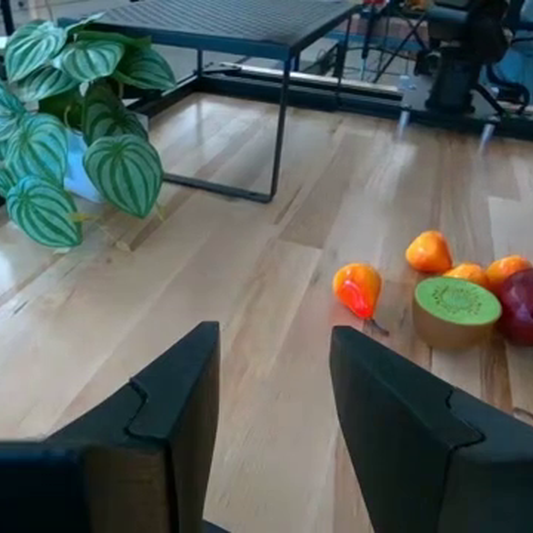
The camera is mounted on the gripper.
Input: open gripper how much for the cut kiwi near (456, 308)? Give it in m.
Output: 0.048 m.
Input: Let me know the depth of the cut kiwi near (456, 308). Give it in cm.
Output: 28.4 cm.
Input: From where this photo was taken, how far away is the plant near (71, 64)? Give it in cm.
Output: 35.6 cm.
